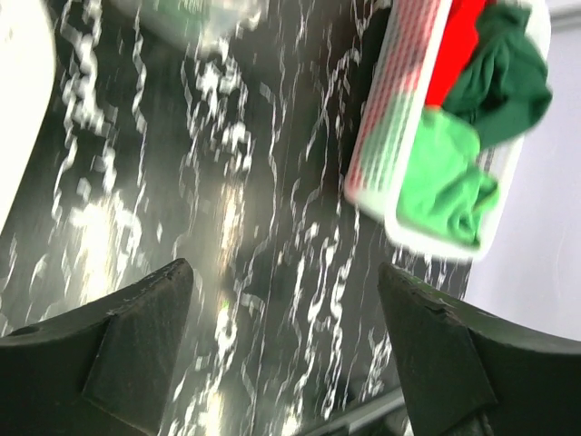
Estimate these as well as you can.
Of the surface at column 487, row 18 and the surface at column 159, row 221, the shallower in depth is the surface at column 159, row 221.
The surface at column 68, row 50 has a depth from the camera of 247 mm.
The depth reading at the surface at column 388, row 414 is 634 mm.
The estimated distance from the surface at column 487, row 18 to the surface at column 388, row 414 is 629 mm.
